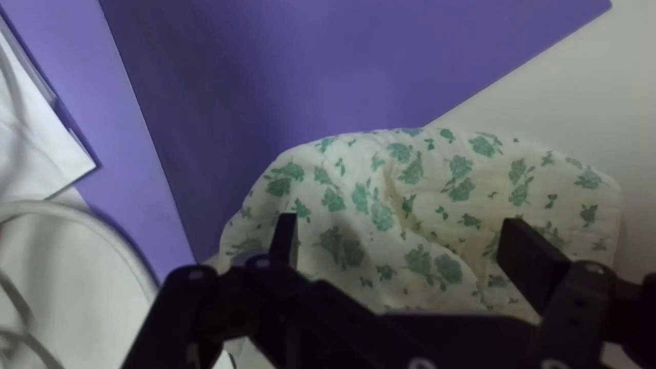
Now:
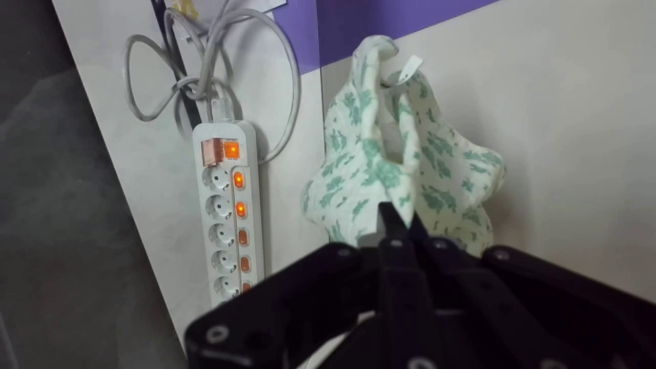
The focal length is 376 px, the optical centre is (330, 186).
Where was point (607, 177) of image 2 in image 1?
out of view
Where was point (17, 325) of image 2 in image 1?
out of view
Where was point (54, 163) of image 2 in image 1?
out of view
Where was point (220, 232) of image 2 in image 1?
out of view
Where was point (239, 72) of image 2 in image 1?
[44, 305]
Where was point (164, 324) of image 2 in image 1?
out of view
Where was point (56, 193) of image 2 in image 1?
out of view
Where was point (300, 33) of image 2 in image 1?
[140, 214]
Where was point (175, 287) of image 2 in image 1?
out of view
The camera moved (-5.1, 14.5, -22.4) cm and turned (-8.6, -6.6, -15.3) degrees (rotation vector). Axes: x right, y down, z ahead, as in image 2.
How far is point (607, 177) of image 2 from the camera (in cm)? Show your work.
Match in image 1: out of view, so can't triangulate
Depth by eye ≈ 44.0 cm
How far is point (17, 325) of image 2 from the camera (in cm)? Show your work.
Match in image 1: out of view, so can't triangulate
Depth by eye ≈ 46.4 cm
